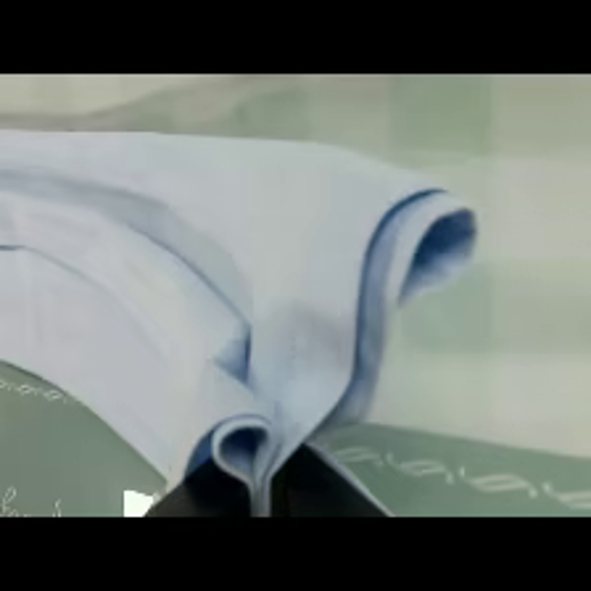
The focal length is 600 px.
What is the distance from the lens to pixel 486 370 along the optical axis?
262 millimetres

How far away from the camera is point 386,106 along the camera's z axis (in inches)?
10.31

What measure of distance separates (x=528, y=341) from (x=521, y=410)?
30 millimetres

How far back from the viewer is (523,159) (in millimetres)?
236

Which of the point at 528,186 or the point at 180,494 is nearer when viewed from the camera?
the point at 180,494

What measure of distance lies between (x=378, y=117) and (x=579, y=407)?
14.7cm

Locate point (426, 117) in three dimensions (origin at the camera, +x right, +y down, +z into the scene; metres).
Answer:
(0.071, -0.088, 0.254)

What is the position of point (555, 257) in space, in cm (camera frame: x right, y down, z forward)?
(11.7, -2.8, 23.7)

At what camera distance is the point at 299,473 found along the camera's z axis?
15.7 centimetres

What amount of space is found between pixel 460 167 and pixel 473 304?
2.28 inches

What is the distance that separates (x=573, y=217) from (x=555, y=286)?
0.027m

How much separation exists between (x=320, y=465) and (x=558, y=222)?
5.68 inches

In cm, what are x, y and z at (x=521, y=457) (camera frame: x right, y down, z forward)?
(11.4, 5.6, 26.1)

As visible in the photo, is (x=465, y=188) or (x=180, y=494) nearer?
(x=180, y=494)

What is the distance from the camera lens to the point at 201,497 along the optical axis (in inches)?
5.49

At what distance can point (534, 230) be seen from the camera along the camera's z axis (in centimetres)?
23.9

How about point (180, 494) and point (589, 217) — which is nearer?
point (180, 494)

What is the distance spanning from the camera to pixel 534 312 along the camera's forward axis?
0.246 m

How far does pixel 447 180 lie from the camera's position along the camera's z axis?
254 millimetres

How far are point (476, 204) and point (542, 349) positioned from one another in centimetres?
6.5

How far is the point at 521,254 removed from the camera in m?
0.244
